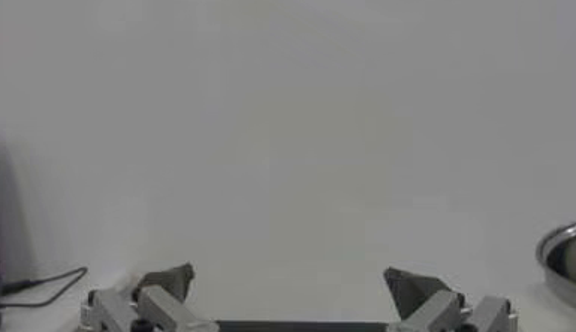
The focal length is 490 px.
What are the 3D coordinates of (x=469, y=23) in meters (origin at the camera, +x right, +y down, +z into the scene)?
(0.245, -0.194, 0.670)

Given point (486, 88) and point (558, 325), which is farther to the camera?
point (486, 88)

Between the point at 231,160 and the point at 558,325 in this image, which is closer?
the point at 558,325

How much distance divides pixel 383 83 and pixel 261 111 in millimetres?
179

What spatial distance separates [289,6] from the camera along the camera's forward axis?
70.0cm

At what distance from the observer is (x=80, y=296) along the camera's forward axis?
0.65 m

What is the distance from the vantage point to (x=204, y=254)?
2.436 ft

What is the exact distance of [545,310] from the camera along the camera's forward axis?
380mm

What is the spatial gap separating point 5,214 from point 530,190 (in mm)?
796

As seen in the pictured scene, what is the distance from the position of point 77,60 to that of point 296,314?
51.2 cm

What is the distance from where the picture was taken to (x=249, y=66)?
2.341 ft

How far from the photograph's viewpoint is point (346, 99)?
0.70 m

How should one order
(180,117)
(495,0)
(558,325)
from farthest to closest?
1. (180,117)
2. (495,0)
3. (558,325)

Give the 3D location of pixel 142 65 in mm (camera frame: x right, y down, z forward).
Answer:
(-220, -153, 734)

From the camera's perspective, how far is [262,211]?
2.386 ft

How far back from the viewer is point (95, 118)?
751 millimetres

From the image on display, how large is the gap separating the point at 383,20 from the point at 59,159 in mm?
536

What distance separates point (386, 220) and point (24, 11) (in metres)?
0.64

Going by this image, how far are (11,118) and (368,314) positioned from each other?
0.63 metres

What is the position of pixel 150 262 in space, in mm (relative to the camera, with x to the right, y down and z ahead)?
(-213, 148, 754)

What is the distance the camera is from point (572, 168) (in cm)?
66.7

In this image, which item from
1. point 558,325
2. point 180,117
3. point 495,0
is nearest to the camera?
point 558,325

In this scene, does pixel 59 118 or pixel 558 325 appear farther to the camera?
pixel 59 118
